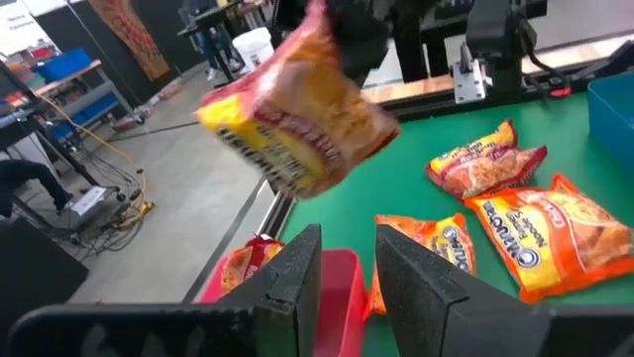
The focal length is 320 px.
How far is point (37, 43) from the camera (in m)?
4.24
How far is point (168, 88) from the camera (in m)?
5.37
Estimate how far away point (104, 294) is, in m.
1.98
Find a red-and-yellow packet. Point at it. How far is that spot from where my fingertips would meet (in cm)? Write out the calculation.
Where the fingertips would meet: at (349, 237), depth ≈ 11.0 cm
Red-and-yellow packet: at (565, 244), depth ≈ 30.0 cm
Forward = object depth − fingertip depth = 30.0 − 11.0 = 19.0 cm
Right of the fingertips ≈ 22.1 cm
Down from the fingertips ≈ 4.0 cm
Distance = √(forward² + right² + down²) = √(19.0² + 22.1² + 4.0²) = 29.4 cm
